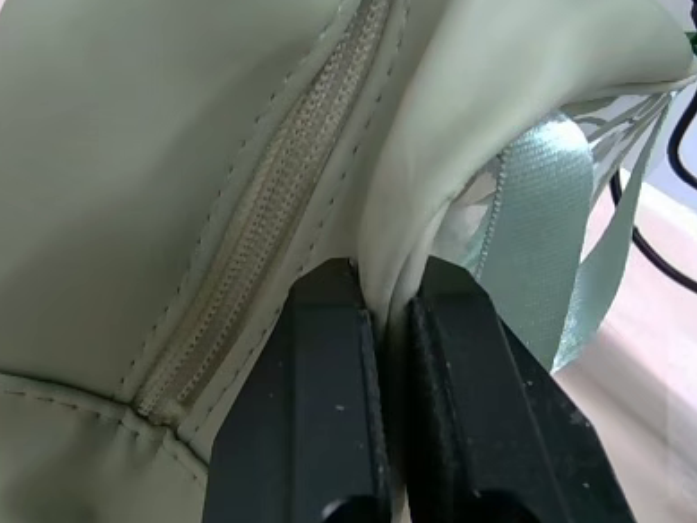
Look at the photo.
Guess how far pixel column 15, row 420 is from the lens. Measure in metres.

0.110 metres

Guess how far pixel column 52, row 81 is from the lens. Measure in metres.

0.096 metres

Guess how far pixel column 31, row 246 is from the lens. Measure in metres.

0.100 metres

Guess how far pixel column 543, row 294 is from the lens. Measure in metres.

0.128 metres

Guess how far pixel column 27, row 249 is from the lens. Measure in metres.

0.100 metres

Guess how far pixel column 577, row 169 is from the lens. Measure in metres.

0.116 metres

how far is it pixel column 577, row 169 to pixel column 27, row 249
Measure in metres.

0.086 metres

